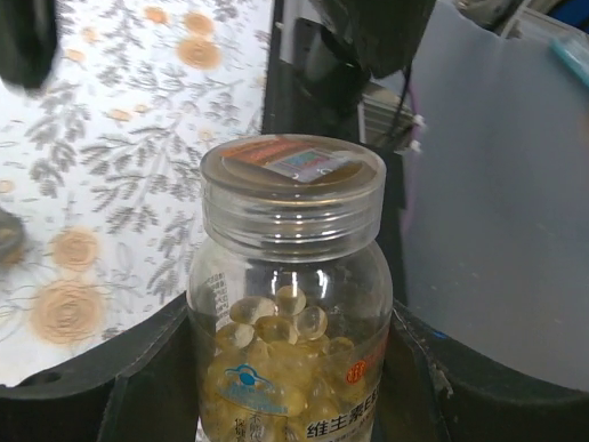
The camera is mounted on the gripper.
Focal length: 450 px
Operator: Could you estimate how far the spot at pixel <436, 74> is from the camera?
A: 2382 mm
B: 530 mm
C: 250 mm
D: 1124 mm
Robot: B
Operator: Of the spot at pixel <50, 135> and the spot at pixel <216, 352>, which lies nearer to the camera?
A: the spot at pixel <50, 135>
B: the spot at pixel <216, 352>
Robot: B
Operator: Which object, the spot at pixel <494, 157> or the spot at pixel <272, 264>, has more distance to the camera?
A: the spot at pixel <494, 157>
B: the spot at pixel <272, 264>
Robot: A
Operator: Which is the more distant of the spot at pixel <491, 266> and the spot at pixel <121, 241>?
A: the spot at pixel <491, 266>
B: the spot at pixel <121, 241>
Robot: A
